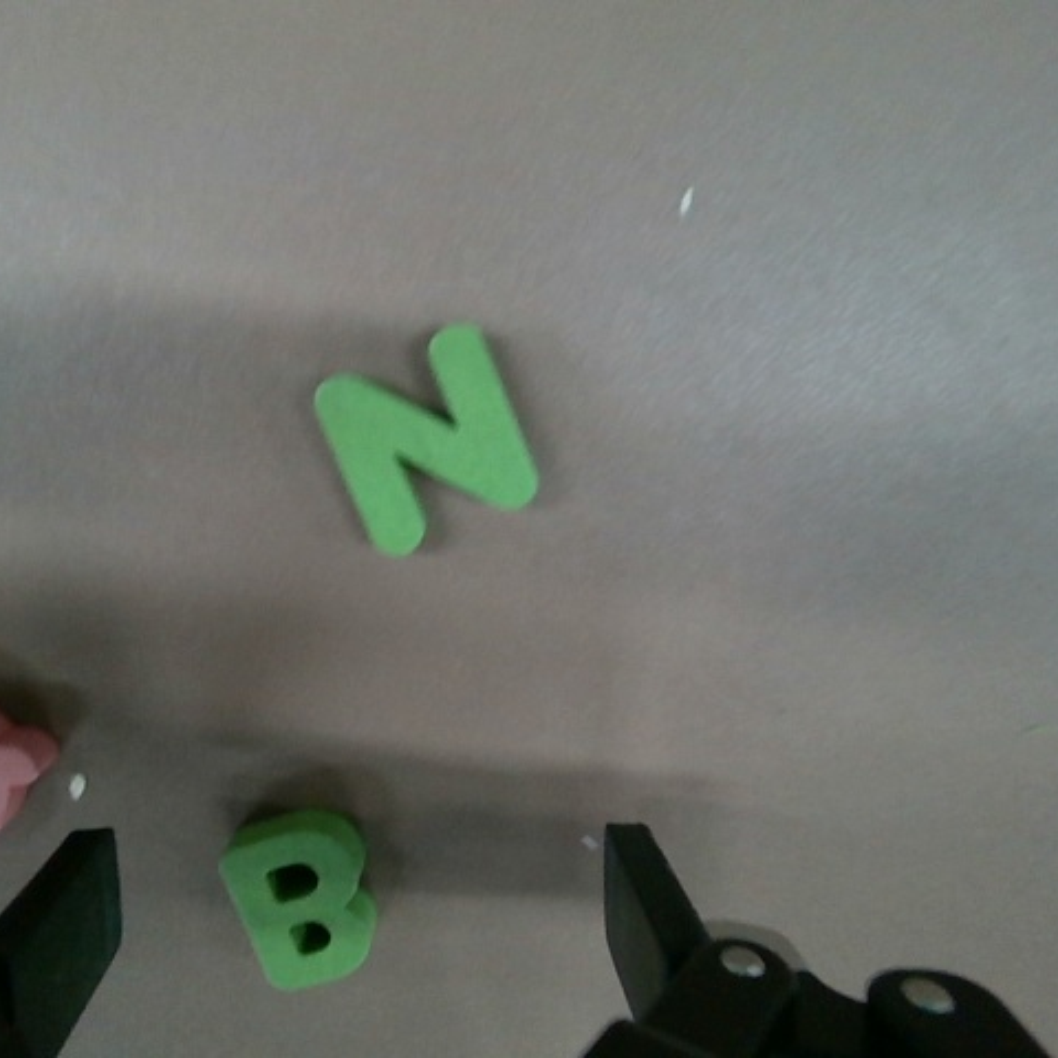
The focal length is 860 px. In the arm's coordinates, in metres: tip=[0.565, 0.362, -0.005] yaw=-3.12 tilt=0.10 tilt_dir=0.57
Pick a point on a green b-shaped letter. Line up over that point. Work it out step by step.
Green b-shaped letter: at (292, 869)
Where the gripper would land: (361, 843)
Offset right in the picture ≈ -0.013 m
Offset up in the picture ≈ -0.003 m
Picture right, in the arm's axes = (cos(yaw), sin(yaw)) = (cos(-3.12), sin(-3.12)) = (-1.000, -0.022)
Picture up, in the arm's axes = (-sin(yaw), cos(yaw)) = (0.022, -1.000)
Move = offset right * picture right + offset up * picture up = -0.013 * (-1.000, -0.022) + (-0.003) * (0.022, -1.000) = (0.013, 0.003) m
Target = tip + move = (0.565, 0.362) + (0.013, 0.003) = (0.578, 0.365) m
Length of the move = sqrt(0.013^2 + 0.003^2) = 0.013 m
Already lined up (within 0.02 m)? 0.013 < 0.02, so yes
